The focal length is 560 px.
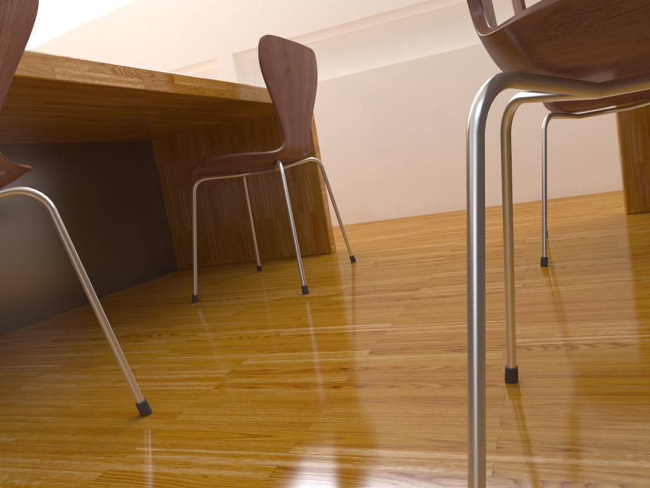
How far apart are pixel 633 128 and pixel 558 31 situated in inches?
69.8

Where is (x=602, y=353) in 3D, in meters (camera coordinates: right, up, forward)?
(0.39, -0.16, 0.80)

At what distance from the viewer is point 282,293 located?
1580 mm

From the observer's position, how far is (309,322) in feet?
4.02

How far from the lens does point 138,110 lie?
151 cm

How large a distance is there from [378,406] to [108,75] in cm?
85

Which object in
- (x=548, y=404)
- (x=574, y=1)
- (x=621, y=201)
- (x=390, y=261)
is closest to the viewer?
(x=574, y=1)

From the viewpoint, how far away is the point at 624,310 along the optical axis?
963 mm

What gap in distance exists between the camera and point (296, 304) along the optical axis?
4.66 feet

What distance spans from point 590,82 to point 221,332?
986 millimetres

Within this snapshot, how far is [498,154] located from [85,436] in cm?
242

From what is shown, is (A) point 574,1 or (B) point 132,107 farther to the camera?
(B) point 132,107

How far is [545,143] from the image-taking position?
53.9 inches

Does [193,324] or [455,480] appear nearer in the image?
[455,480]

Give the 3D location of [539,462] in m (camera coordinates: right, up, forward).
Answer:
(0.21, -0.22, 0.56)

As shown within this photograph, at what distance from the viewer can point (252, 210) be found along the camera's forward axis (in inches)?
88.9

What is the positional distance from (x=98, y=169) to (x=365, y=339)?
1451mm

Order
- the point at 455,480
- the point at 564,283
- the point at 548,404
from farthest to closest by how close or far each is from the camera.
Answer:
1. the point at 564,283
2. the point at 548,404
3. the point at 455,480

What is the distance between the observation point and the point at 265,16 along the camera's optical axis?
122 inches

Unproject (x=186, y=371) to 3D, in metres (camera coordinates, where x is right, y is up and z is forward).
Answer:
(-0.25, -0.23, 1.03)

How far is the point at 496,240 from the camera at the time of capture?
185 centimetres

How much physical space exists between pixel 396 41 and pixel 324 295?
2.08 meters

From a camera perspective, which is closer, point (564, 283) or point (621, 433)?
point (621, 433)
